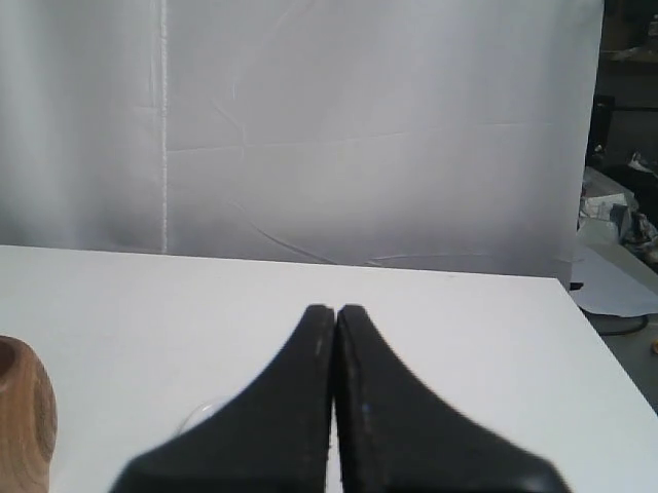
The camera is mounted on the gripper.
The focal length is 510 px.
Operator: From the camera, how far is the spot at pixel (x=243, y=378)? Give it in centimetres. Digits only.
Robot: 48.0
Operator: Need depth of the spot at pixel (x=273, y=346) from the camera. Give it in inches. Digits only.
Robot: 20.9
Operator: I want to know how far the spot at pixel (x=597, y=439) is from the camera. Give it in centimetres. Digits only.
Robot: 41.6
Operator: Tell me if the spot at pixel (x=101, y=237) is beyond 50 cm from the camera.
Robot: yes
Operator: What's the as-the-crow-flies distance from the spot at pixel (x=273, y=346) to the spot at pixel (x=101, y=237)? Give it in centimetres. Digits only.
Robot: 47.6
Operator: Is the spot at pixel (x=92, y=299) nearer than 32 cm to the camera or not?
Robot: no
